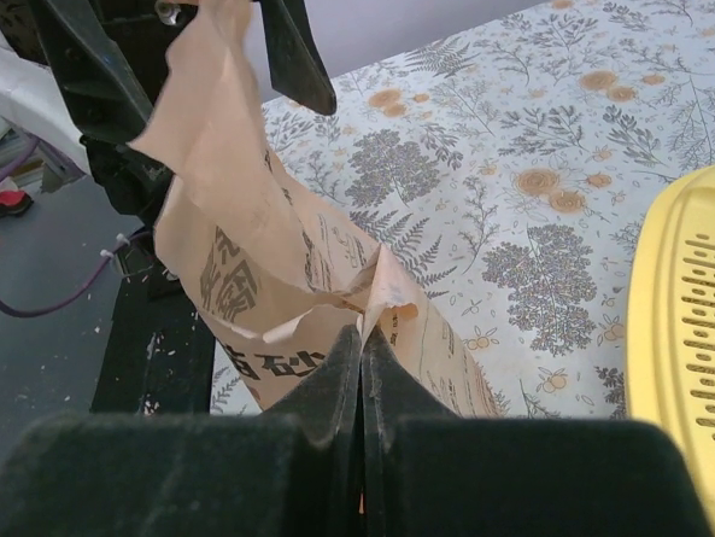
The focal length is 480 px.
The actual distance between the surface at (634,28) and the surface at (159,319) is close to 663 mm.
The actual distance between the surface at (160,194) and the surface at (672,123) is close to 521 mm.
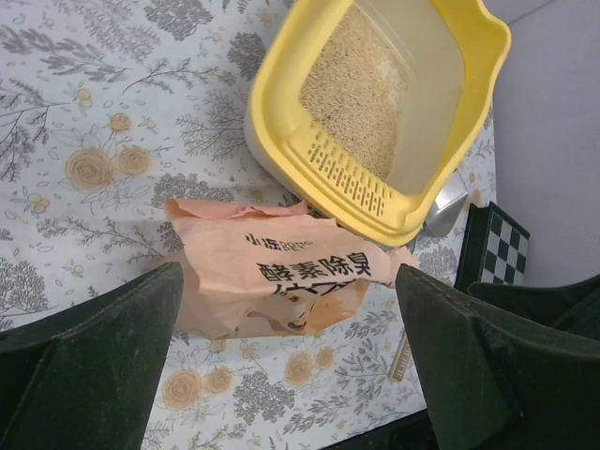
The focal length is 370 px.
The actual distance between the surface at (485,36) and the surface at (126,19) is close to 450 mm.
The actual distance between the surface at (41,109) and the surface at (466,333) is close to 381 mm.
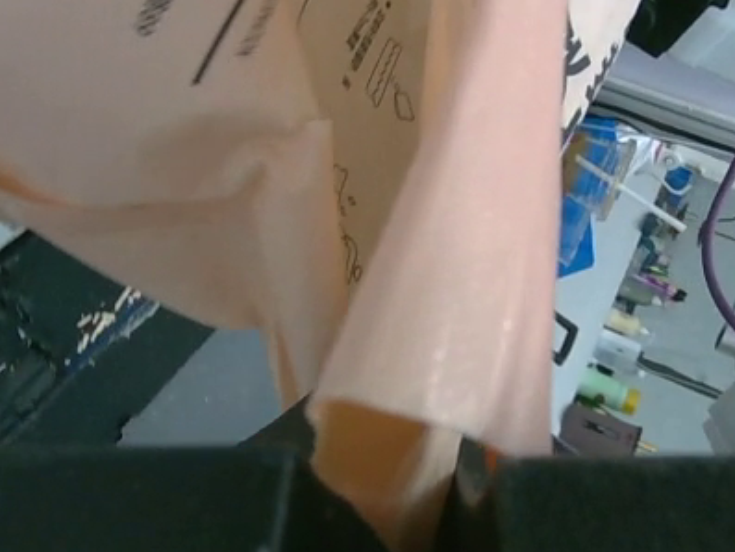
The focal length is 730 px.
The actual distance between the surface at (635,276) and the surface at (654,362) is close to 398 mm.
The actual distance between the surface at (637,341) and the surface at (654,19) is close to 2831 mm.
